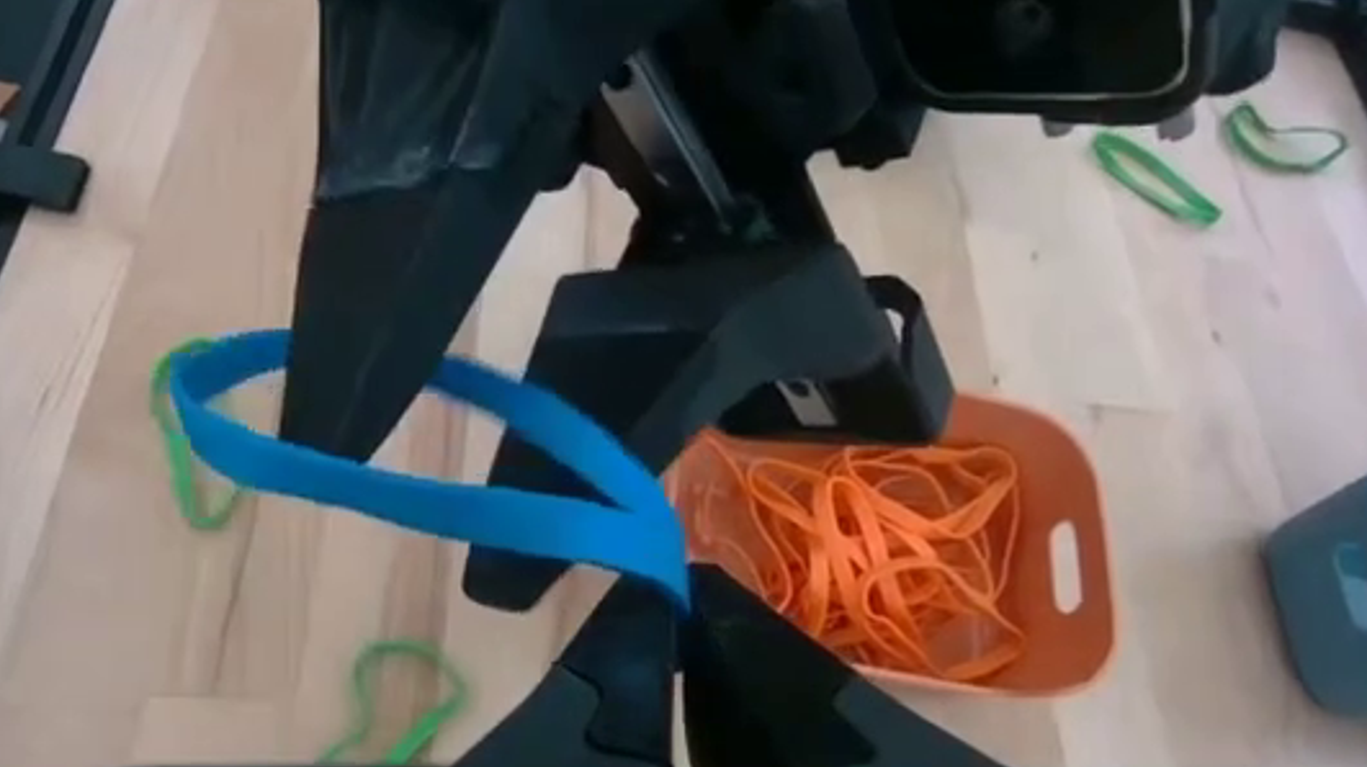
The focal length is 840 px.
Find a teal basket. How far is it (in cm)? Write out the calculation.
Location: (1350, 549)
Endpoints: (1345, 487), (1345, 711)
Span in pixels = 711 - 487 = 224 px
Physical span ≈ 8.9 cm
Distance from the camera = focal length × physical span / span in pixels = 840 × 8.9 / 224 = 33.4 cm
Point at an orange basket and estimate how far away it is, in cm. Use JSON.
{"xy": [1056, 588], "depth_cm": 29.9}
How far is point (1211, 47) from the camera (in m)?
0.11
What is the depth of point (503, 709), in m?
0.28
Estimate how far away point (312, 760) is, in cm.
26.7
